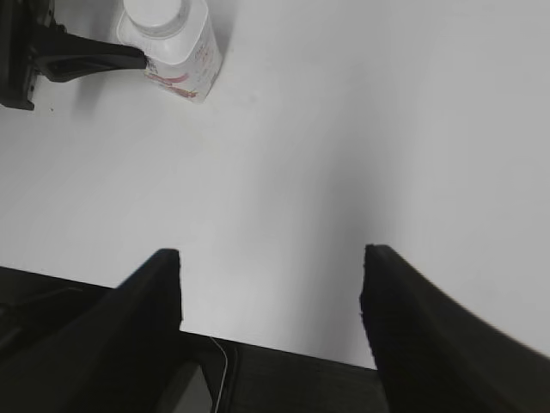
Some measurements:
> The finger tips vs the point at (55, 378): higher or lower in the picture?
In the picture, the finger tips appear higher than the point at (55, 378).
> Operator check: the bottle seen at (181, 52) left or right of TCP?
It's left for the bottle seen at (181, 52).
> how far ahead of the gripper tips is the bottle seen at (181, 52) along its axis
Around 218 millimetres forward.
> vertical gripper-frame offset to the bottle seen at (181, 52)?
38 millimetres up in the tool frame.
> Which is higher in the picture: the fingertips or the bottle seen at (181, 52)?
In the picture, the bottle seen at (181, 52) appears higher than the fingertips.
